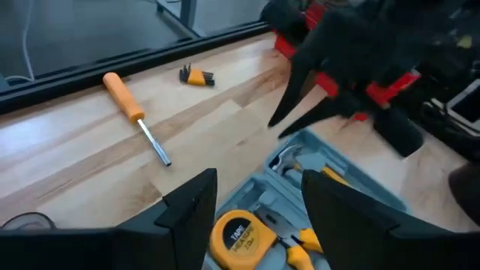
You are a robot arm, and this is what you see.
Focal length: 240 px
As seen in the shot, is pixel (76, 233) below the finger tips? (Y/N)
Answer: Y
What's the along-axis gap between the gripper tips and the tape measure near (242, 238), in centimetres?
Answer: 10.2 cm
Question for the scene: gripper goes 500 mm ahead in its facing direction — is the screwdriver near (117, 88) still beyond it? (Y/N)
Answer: N
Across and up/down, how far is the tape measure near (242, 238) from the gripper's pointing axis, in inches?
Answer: 0.4 in to the left and 5.0 in down
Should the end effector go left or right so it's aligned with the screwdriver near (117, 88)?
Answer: left
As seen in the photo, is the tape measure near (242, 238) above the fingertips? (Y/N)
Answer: N
